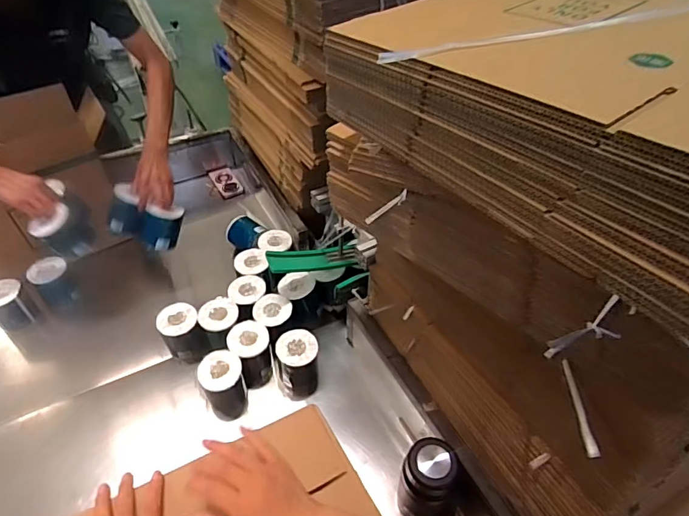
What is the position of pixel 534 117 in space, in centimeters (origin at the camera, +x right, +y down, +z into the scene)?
(17.0, -12.6, 41.6)

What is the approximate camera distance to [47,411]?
101.3 cm

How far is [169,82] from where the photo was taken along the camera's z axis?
1.166m

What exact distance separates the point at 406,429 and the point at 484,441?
0.238 metres

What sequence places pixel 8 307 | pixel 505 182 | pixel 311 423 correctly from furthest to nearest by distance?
pixel 8 307 → pixel 311 423 → pixel 505 182

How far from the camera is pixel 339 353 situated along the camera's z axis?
114.2 centimetres

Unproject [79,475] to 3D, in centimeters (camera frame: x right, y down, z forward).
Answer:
(-58.9, 48.4, 99.5)

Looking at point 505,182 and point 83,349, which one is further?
point 83,349

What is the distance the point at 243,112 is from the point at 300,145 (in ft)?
1.170

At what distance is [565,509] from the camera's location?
2.207ft

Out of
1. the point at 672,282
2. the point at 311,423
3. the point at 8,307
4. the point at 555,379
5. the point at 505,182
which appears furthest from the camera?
the point at 8,307

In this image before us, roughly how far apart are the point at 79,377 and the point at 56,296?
21.8 cm

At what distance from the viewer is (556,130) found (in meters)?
0.404

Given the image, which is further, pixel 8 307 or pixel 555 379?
pixel 8 307

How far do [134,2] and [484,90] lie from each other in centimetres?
261.6

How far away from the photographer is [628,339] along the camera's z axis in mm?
525

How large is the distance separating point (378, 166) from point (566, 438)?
0.467m

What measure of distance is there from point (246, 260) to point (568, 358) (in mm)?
797

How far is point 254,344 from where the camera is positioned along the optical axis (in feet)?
3.315

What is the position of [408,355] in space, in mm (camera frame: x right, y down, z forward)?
(127, 194, 913)

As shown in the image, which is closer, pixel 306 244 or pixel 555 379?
pixel 555 379

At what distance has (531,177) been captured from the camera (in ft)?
1.443

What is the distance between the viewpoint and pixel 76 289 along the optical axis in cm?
117.6
